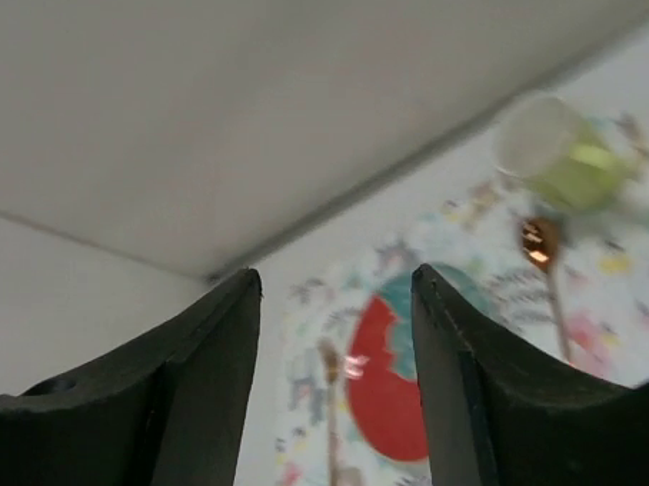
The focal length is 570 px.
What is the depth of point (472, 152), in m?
0.681
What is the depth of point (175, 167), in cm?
82.7
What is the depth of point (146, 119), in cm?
74.1
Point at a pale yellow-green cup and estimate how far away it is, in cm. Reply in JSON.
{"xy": [546, 147], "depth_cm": 47.3}
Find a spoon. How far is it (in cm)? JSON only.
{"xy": [541, 237], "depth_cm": 55.1}
